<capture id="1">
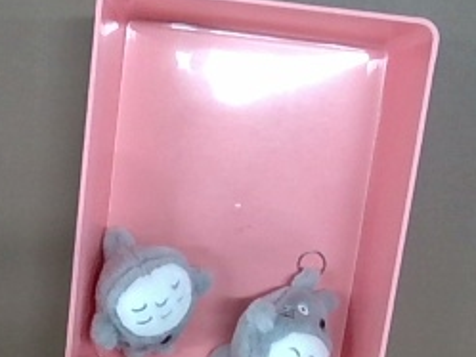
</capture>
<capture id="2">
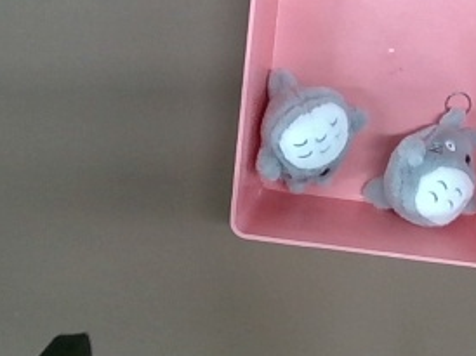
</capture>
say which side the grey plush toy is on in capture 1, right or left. left
